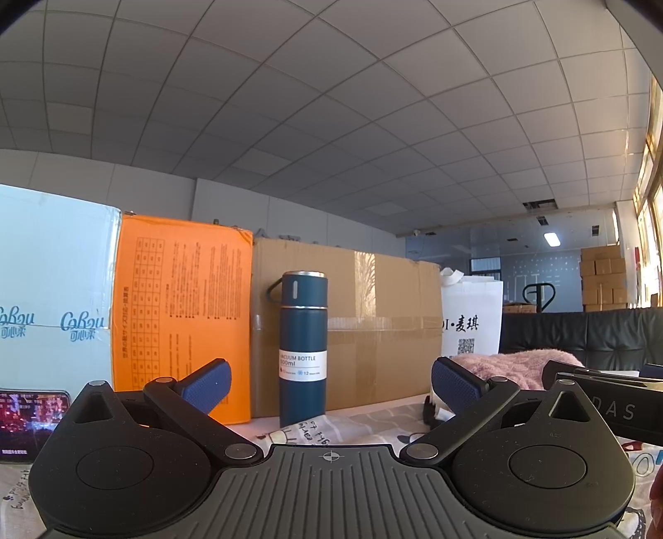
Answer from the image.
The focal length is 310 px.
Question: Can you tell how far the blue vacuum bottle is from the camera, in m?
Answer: 0.39 metres

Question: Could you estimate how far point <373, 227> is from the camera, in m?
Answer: 5.96 metres

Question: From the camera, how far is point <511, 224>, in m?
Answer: 5.03 metres

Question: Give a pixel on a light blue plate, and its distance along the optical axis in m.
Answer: I don't see any light blue plate in this image.

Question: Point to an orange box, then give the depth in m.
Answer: <178, 307>, 0.37 metres

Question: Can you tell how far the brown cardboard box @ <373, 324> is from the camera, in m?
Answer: 0.54 metres

